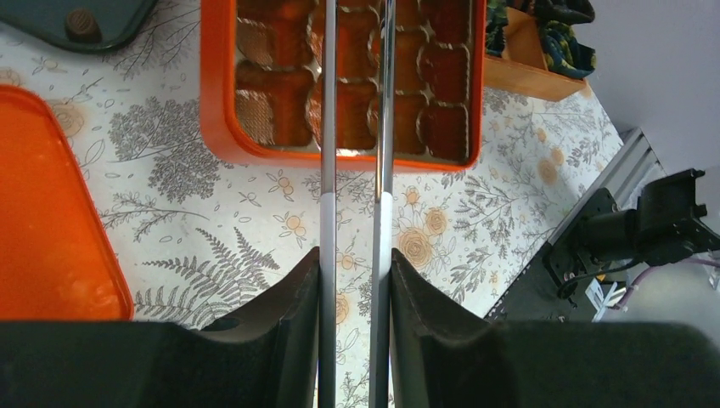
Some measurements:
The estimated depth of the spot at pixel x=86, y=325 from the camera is 3.4 centimetres.
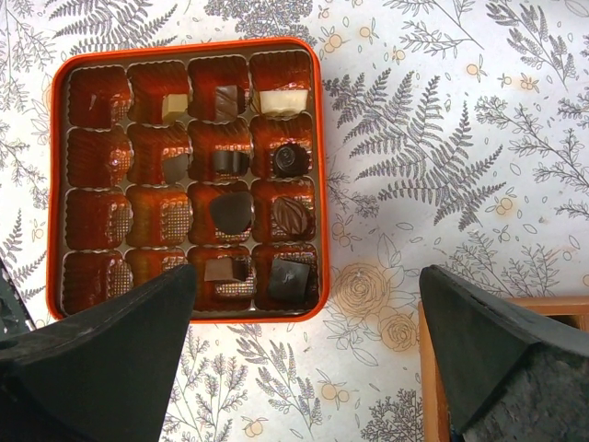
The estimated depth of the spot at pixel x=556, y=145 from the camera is 28.9 centimetres.
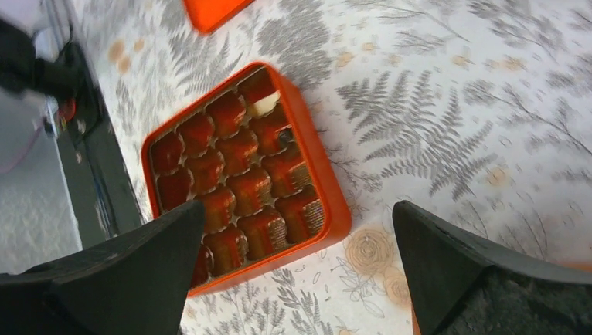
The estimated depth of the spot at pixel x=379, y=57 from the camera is 33.3 centimetres.
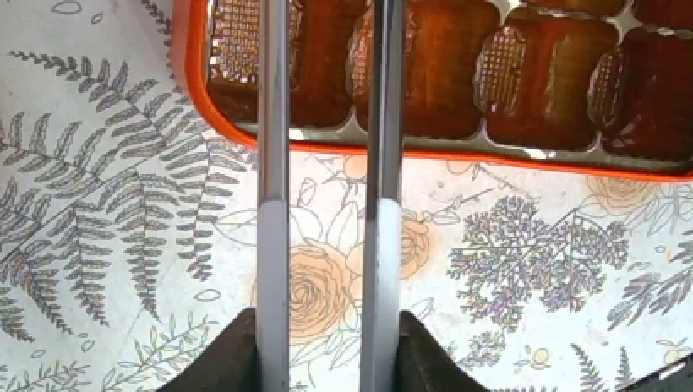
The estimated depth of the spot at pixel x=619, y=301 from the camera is 32.8 centimetres.
